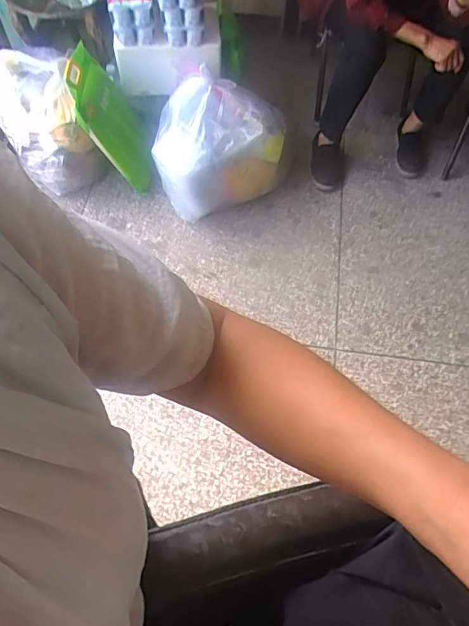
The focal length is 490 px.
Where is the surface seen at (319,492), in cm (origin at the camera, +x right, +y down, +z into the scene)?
(8.4, 17.8, 49.0)

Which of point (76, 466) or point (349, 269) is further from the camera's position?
point (349, 269)

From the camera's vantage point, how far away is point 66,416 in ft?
0.796

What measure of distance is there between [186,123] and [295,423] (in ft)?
4.267

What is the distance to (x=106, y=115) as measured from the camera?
4.967 feet

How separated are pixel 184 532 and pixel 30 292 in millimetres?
319

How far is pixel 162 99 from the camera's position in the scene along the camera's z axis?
1.623 metres

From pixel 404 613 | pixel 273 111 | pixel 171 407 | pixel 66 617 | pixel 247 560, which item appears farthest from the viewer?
pixel 273 111

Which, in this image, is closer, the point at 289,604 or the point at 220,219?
the point at 289,604

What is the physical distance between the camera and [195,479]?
1293 mm

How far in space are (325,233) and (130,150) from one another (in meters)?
0.684

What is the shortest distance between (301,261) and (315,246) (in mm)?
64

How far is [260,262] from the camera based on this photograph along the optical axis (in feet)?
5.368

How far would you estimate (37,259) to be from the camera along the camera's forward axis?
0.229 meters

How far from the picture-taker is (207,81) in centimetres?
146.0

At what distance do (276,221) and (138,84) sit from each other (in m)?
0.652

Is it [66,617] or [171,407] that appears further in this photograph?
[171,407]

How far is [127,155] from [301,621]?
56.20 inches

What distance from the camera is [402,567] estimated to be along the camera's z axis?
424mm

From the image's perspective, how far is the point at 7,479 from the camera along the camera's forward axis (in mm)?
205

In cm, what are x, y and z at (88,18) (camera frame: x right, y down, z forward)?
(-48.4, -97.3, 163.3)

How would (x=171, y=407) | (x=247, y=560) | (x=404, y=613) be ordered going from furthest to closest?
(x=171, y=407) > (x=247, y=560) > (x=404, y=613)

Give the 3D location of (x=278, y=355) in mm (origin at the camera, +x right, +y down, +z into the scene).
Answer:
(28, 27, 314)
